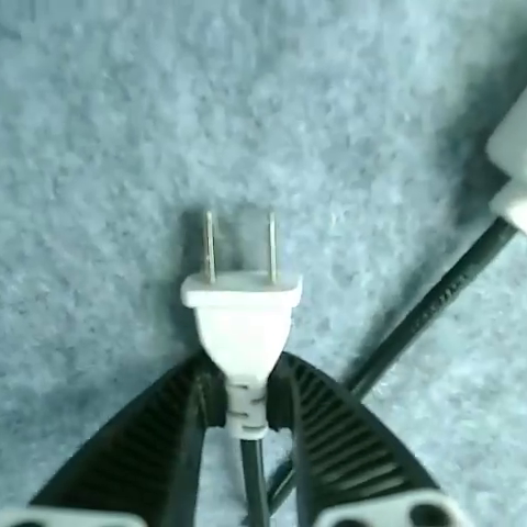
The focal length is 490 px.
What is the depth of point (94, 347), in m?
0.107
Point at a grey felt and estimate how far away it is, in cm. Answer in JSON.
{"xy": [79, 126], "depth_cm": 8.8}
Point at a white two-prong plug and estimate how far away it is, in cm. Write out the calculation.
Pixel: (242, 307)
Edges: (195, 310), (287, 334)
Size in pixels = sqrt((287 - 195)^2 + (334 - 310)^2) = 95 px
Real size: about 1.9 cm
Depth = focal length * real size / size in pixels = 490 * 1.9 / 95 = 9.8 cm
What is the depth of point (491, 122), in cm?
9.0
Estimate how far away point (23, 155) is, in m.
0.090
